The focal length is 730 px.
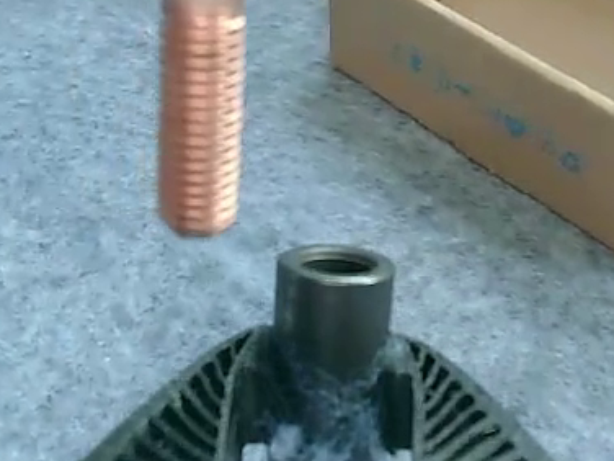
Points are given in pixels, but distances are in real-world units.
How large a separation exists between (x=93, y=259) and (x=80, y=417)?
5.4 cm

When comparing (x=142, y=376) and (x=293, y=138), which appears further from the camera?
(x=293, y=138)

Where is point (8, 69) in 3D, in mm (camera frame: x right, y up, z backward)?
(-117, 64, -302)

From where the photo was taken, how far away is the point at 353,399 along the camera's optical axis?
0.365 ft

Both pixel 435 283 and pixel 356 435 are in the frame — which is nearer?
pixel 356 435

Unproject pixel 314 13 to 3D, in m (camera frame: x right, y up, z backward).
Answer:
(0.003, 0.096, -0.323)

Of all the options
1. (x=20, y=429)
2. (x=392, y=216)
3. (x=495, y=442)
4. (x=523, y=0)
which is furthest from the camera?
(x=523, y=0)

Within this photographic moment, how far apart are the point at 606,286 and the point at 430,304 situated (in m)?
0.057

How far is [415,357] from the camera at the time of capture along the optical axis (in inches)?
4.59

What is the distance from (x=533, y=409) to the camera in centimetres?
20.3

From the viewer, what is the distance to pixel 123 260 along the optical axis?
0.786 ft

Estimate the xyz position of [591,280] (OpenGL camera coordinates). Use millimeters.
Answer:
(91, -16, -230)

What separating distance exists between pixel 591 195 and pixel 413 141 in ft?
0.230

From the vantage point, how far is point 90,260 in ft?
0.787

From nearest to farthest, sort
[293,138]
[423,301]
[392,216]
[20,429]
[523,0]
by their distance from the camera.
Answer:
[20,429], [423,301], [392,216], [293,138], [523,0]

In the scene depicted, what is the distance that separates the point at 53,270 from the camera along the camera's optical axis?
0.238 m

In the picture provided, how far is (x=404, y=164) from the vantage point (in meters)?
0.264

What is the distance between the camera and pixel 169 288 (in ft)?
0.763

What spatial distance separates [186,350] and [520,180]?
0.410 feet

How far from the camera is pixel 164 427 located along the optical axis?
0.322 ft

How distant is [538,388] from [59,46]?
0.231 m

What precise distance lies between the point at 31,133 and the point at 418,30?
0.145 metres
